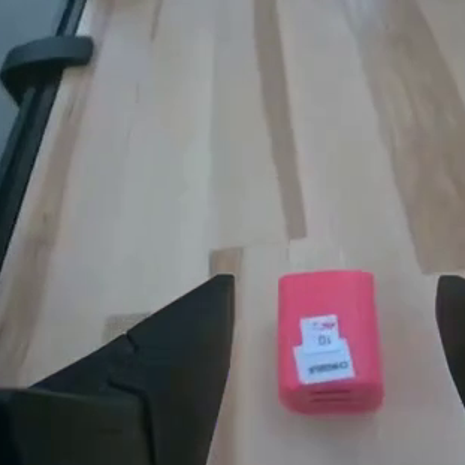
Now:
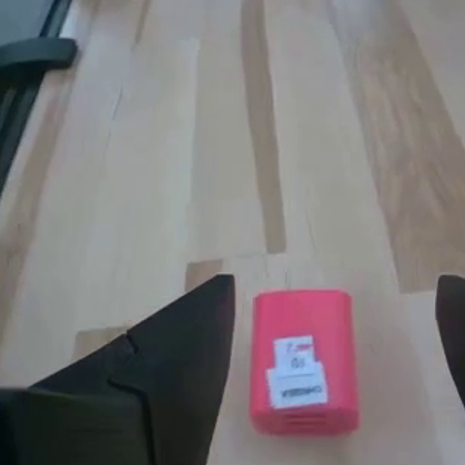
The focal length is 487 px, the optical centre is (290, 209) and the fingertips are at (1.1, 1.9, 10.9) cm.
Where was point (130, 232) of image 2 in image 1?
[153, 222]
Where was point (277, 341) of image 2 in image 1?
[303, 320]
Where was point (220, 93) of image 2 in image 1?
[236, 85]
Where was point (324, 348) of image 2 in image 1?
[348, 326]
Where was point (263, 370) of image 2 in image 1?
[290, 347]
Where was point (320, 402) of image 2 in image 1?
[347, 377]
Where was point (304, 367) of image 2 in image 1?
[330, 344]
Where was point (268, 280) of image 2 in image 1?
[290, 263]
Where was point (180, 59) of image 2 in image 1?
[195, 53]
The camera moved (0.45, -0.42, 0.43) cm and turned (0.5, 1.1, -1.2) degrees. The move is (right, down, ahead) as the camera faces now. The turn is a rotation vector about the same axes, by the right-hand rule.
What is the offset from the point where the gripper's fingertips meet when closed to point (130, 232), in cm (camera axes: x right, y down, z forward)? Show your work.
Match in image 1: (153, 222)
Lens distortion: small
With the camera's turn undone = (153, 222) rotated by (-0.5, -1.1, 1.2) degrees = (143, 223)
Shift in x = 143 - 130 = 13 px
Pixels from centre = 143 - 290 = -147 px
Depth = (focal length * move right - pixels from centre * move ahead) / shift = (487 * 0.45 - (-147) * 0.43) / 13 = (219.15 - (-63.21)) / 13 = 282.36 / 13 = 21.7 cm
Right of the camera = (x - centre x) * depth / focal length = (130 - 290) * 21.7 / 487 = -7.1 cm
Down from the camera = (y - centre y) * depth / focal length = (232 - 209) * 21.7 / 487 = 1.0 cm
From the fingertips = (right, down, depth) - fingertips = (-7.1, 1.0, 21.7) - (1.1, 1.9, 10.9) = (-8.2, -0.9, 10.8) cm
Between the fingers? no
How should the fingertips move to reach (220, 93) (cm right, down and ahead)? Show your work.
Match in image 1: (236, 85)
Lens distortion: small
With the camera's turn undone = (236, 85) rotated by (-0.5, -1.1, 1.2) degrees = (229, 88)
Shift in x = 229 - 220 = 9 px, too small to triangulate
Depth: about 27.8 cm
Right of the camera = (x - centre x) * depth / focal length = (220 - 290) * 27.8 / 487 = -4.0 cm
Down from the camera = (y - centre y) * depth / focal length = (93 - 209) * 27.8 / 487 = -6.6 cm
From the fingertips = (right, down, depth) - fingertips = (-4.0, -6.6, 27.8) - (1.1, 1.9, 10.9) = (-5.1, -8.5, 16.9) cm
Between the fingers? no
